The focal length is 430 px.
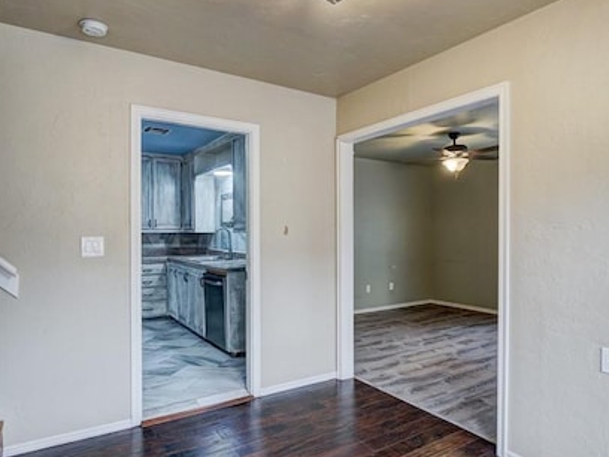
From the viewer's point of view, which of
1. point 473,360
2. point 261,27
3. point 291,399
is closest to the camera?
point 261,27

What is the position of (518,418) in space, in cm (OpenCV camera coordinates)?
(119, 106, 234)

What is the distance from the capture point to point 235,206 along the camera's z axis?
17.1 ft

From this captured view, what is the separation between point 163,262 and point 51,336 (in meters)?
3.69

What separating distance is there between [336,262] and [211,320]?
5.84ft

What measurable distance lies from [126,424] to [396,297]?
201 inches

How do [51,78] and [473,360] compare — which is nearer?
[51,78]

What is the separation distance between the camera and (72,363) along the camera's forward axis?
263 cm

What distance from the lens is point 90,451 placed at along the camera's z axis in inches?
98.5

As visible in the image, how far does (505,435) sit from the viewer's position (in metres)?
2.39

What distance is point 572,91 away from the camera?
2.10 meters

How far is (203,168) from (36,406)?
162 inches

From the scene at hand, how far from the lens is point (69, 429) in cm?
262

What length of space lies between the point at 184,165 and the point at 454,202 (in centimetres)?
446

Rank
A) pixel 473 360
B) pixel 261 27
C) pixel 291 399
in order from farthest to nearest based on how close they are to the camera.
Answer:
pixel 473 360, pixel 291 399, pixel 261 27

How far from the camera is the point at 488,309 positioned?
6.61 m

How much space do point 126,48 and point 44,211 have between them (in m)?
1.13

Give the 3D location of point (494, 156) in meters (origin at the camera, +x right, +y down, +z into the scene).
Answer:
(2.67, -1.01, 5.97)

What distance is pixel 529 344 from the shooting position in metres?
2.29

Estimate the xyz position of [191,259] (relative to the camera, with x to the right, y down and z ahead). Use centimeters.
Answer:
(-157, 43, 603)

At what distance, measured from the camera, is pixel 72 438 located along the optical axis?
2.61m

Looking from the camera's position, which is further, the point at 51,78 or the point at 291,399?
the point at 291,399

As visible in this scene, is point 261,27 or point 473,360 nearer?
point 261,27
